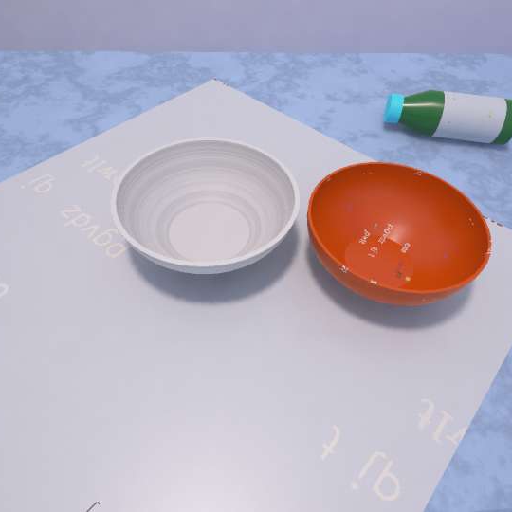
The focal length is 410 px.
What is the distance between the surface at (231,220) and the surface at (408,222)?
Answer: about 15.4 centimeters
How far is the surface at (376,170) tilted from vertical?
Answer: about 6°
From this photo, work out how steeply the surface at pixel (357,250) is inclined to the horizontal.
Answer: about 0°
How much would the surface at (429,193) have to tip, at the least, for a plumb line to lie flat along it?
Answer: about 17°
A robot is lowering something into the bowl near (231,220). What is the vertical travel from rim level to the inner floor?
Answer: about 4.4 centimeters
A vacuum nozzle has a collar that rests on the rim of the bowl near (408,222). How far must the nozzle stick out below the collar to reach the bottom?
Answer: about 5.0 centimeters
